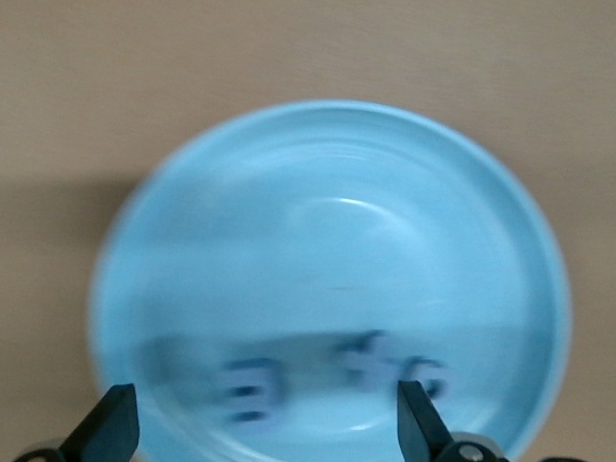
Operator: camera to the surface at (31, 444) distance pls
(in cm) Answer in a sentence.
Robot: The surface at (31, 444) lies at roughly 21.6 cm from the camera.
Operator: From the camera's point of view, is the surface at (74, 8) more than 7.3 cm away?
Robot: yes
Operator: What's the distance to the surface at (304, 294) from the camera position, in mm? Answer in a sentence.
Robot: The camera is separated from the surface at (304, 294) by 202 mm.
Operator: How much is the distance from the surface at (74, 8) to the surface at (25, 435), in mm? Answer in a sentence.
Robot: The straight-line distance between the surface at (74, 8) and the surface at (25, 435) is 203 mm.
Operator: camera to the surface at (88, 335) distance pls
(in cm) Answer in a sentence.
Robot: The depth of the surface at (88, 335) is 20.6 cm.
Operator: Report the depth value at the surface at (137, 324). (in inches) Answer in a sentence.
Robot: Along the camera's viewing axis, the surface at (137, 324) is 7.5 in out.
